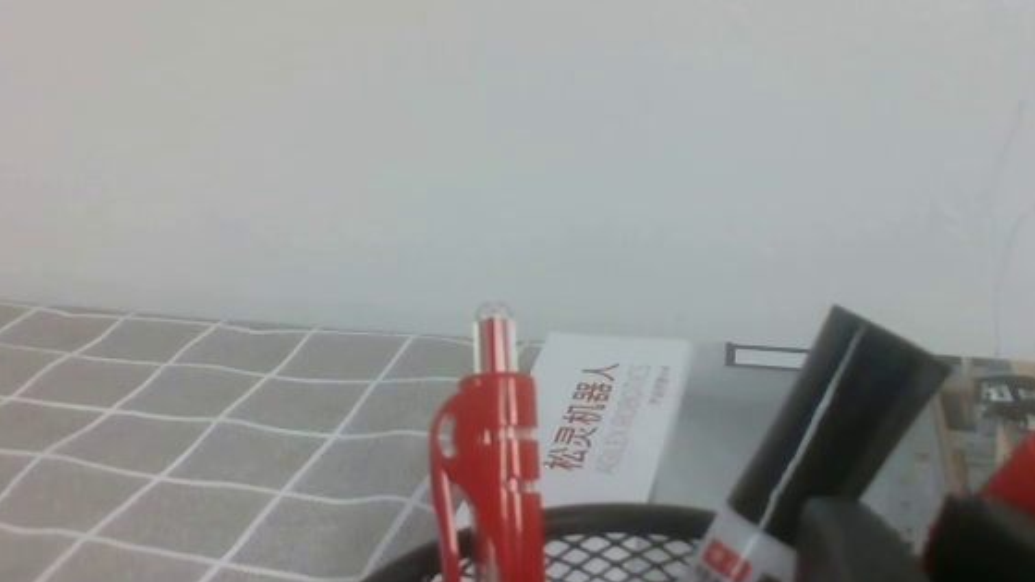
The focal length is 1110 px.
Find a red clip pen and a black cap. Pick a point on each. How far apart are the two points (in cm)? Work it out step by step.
Red clip pen: pixel (492, 462), depth ≈ 16.4 cm
Black cap: pixel (865, 383), depth ≈ 14.2 cm
Gap in the image plane ≈ 4.8 cm
Depth gap = 16.4 − 14.2 = 2.2 cm
Distance = √(gap in the image plane² + depth gap²) = √(4.8² + 2.2²) = 5.3 cm
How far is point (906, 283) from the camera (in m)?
0.413
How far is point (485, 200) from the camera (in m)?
0.453
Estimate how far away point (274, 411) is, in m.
0.427
